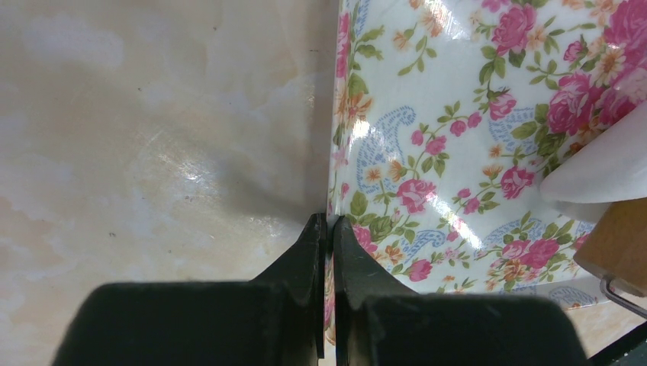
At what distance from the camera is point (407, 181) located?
5.90 inches

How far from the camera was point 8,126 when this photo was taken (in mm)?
105

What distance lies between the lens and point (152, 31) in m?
0.102

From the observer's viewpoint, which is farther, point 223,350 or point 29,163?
point 29,163

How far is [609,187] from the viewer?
144 mm

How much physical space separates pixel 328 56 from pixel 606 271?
6.36 inches

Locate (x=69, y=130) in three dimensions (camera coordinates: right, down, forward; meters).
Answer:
(-0.087, -0.018, 0.109)

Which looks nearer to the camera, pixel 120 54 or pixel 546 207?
pixel 120 54

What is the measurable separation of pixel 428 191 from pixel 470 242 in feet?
0.157

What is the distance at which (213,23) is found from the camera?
0.104 m

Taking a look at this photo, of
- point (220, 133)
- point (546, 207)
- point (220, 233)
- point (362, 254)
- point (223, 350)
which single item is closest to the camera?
point (223, 350)

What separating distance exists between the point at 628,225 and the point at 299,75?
0.532 ft

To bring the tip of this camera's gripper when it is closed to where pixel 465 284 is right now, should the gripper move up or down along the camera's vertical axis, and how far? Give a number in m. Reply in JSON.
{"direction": "down", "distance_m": 0.041}

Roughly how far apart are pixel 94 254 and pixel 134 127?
58 millimetres

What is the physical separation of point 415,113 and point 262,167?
6.6cm

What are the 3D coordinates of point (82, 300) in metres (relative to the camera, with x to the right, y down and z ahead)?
(-0.106, 0.051, 0.141)

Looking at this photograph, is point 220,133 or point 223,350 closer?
point 223,350

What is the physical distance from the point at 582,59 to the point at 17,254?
0.241 metres

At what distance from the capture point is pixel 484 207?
16.8 cm

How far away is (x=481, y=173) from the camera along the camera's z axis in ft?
0.513

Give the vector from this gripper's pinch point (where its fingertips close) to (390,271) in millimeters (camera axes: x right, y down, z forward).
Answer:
(33, 28, 26)

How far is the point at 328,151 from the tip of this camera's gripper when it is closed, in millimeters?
35

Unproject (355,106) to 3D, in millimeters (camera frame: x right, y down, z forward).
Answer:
(10, -30, 127)

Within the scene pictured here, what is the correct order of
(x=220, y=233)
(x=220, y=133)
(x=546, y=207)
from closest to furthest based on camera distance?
(x=220, y=133) → (x=220, y=233) → (x=546, y=207)

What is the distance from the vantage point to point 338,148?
0.132m

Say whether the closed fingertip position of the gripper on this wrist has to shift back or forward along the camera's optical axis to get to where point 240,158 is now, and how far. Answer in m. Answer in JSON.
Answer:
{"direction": "back", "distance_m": 0.021}

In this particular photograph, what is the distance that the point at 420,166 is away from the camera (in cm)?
14.7
